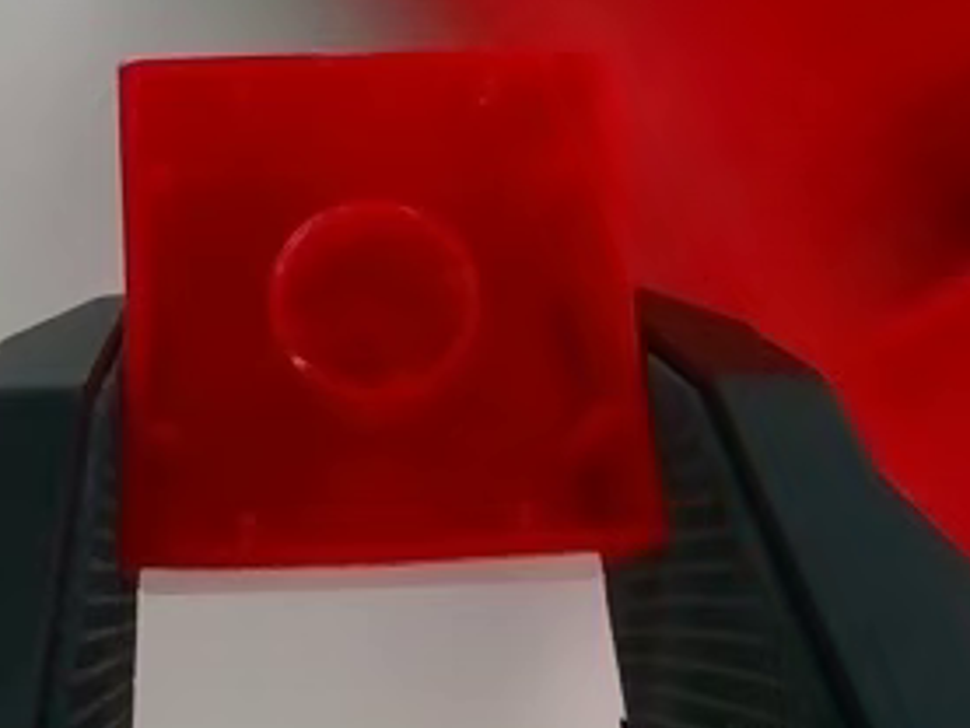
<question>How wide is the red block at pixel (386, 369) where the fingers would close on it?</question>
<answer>Around 3.1 centimeters.</answer>
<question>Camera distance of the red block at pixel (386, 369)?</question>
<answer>Around 8.4 centimeters.</answer>
